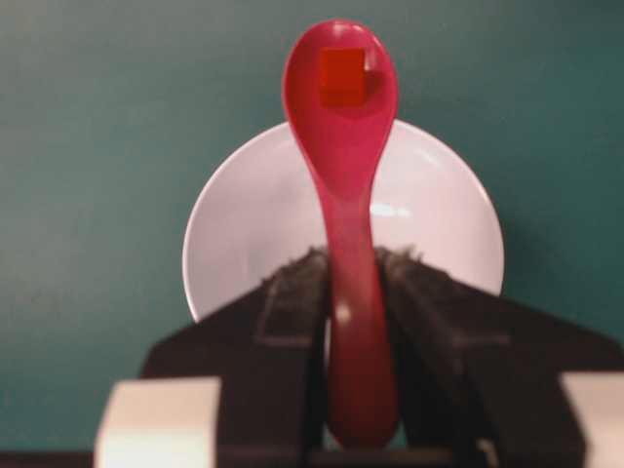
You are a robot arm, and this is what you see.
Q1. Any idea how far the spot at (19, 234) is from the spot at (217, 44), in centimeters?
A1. 18.4

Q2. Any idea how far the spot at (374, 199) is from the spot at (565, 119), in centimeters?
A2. 13.8

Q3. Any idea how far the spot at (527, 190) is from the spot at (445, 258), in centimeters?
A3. 8.6

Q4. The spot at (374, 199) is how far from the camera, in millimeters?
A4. 365

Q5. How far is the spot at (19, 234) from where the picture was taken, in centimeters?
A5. 39.6

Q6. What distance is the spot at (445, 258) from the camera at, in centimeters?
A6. 33.4

